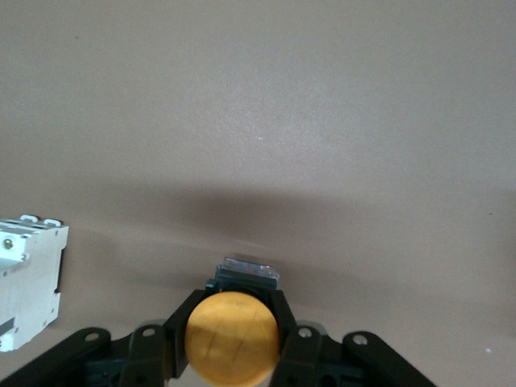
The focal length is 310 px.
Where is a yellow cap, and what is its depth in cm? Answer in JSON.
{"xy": [231, 338], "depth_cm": 12.2}
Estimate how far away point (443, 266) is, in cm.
23.2
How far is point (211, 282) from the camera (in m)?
0.16
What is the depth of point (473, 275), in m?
0.23
